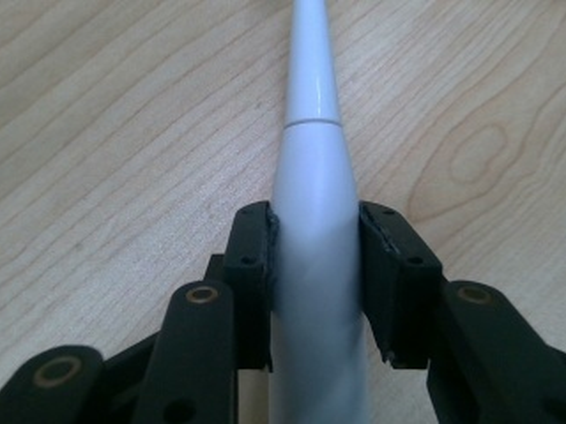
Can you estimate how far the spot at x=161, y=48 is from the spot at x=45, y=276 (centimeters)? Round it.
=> Straight line: 8 centimeters.
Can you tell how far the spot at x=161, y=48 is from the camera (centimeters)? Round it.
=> Somewhere near 12 centimeters.
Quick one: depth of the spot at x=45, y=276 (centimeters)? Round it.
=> It's about 11 centimeters away.
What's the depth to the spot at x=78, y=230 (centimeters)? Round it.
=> About 11 centimeters from the camera.
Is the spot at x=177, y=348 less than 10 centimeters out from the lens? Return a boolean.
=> True
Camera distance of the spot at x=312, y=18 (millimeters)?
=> Roughly 108 millimeters from the viewpoint.
